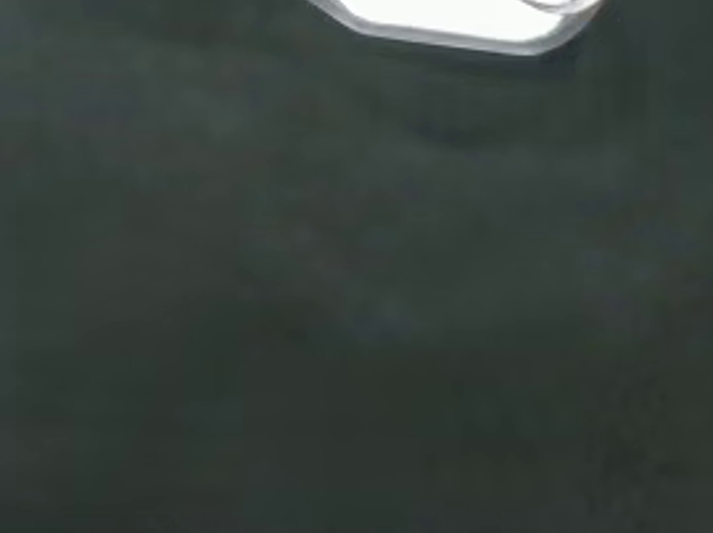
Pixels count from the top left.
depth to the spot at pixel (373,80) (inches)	12.3
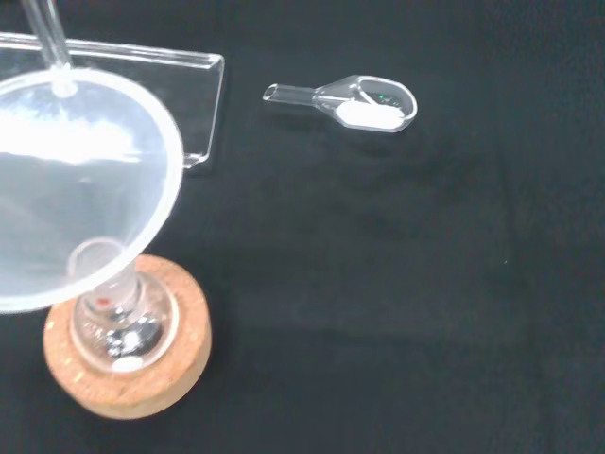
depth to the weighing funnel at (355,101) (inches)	16.3
